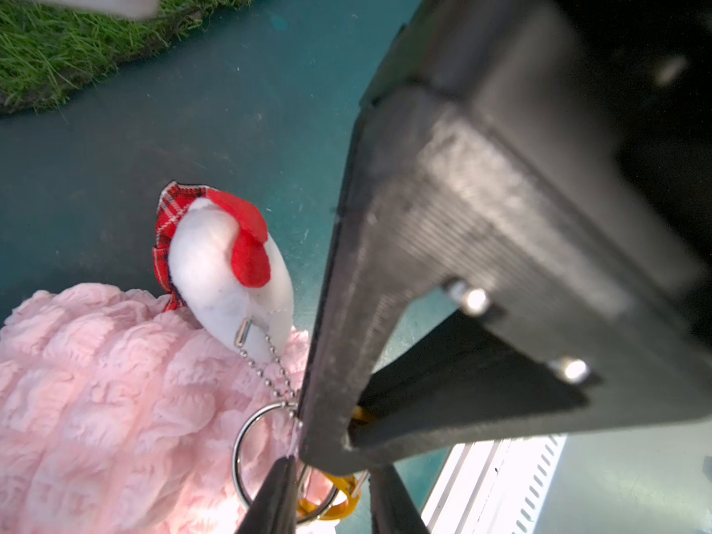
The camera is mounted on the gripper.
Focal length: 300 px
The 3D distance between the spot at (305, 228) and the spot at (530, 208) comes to 191 mm.
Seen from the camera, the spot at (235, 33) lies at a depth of 213 mm.
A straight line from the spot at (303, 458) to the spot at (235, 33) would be 254 mm long.
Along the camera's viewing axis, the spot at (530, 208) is 40 mm out.
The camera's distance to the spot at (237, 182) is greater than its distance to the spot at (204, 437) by 80 mm.
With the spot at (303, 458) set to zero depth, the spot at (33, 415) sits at 26 mm.
